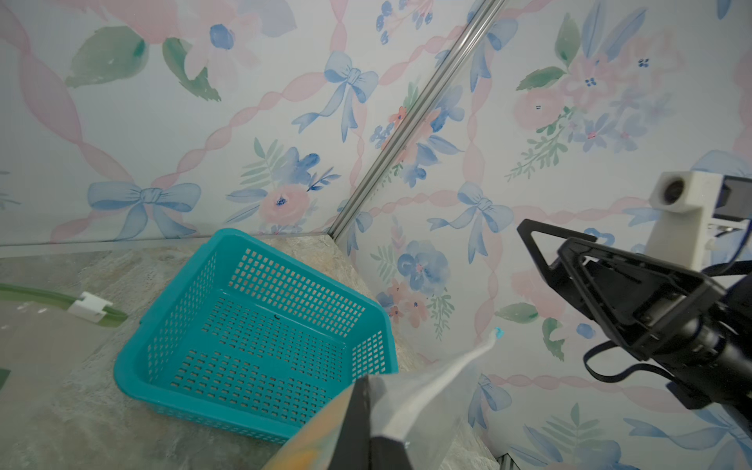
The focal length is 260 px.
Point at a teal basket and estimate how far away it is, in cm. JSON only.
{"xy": [254, 338], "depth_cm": 45.0}
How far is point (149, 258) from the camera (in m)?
0.432
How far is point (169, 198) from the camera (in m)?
0.446
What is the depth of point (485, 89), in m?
0.632
